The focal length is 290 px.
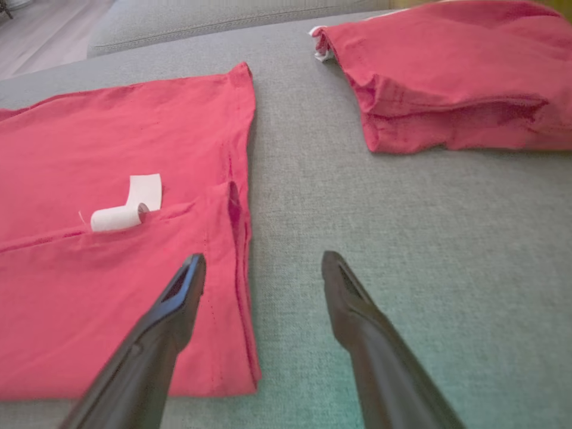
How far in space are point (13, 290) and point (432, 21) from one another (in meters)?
0.297

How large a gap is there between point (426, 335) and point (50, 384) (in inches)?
6.53

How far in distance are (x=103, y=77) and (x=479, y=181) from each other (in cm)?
33.0

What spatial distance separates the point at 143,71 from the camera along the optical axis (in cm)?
28.2

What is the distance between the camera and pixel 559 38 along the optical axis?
0.207 metres

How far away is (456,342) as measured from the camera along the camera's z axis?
12.2 centimetres

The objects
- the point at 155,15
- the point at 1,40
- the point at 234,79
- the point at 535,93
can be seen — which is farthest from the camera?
the point at 1,40

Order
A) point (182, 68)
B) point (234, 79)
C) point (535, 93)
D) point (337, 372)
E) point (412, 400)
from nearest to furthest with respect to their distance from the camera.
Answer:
1. point (412, 400)
2. point (337, 372)
3. point (535, 93)
4. point (234, 79)
5. point (182, 68)

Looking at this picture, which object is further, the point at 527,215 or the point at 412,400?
the point at 527,215

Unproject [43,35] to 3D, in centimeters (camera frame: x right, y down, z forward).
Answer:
(-149.2, -111.5, 171.1)

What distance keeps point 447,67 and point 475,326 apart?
140 millimetres

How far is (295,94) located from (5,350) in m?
0.236

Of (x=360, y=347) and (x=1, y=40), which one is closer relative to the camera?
(x=360, y=347)

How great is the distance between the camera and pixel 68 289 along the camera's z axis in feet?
0.450

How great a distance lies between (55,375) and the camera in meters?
0.115

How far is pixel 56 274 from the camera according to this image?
141 mm

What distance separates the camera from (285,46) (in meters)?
0.287

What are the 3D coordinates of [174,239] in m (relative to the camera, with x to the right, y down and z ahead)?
(-0.056, 0.012, 0.144)

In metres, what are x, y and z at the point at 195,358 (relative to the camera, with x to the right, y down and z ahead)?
(-0.038, 0.061, 0.117)

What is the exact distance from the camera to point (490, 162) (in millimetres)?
177

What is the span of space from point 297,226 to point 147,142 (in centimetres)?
12.8

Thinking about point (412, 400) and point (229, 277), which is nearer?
point (412, 400)

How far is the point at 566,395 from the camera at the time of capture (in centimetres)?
10.9
